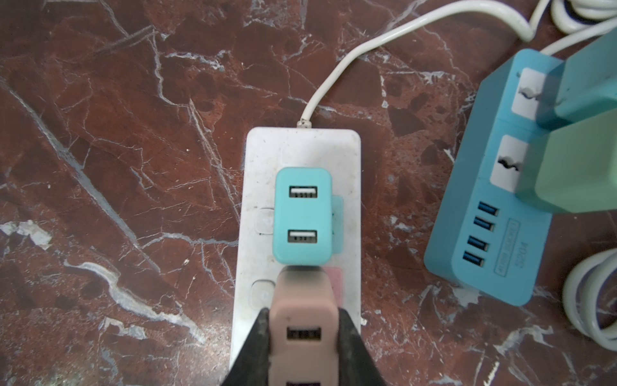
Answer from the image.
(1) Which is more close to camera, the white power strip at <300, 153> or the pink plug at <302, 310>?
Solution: The pink plug.
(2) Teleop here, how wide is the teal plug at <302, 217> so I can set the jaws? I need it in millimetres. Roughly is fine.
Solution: Roughly 25 mm.
